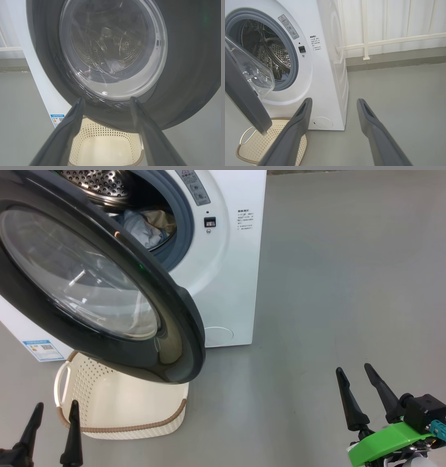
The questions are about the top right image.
Tell me how far into the scene the door near (225, 69) sits, measured from the camera. [cm] Roughly is fine. Just the number.
Answer:
18
The drum near (275, 55) is how far from the door near (225, 69)? [cm] Roughly is fine. Just the number.
Answer:
59
Where along the depth axis is the basket near (259, 145), counting from the camera? [cm] Roughly is fine. Just the number.
Answer:
55
Out of the drum near (275, 55) and pixel (351, 90), which one is the farther away?
Answer:
pixel (351, 90)
Give the range difference of pixel (387, 70) relative to pixel (283, 109). [cm] Roughly is fine. Just the number.
Answer:
52
Depth estimate for pixel (335, 121), please. [cm] Roughly is fine. Just the number.
Answer:
53
Find the distance between pixel (244, 33) and the camera. [cm] Roughly is fine. Just the number.
Answer:
47
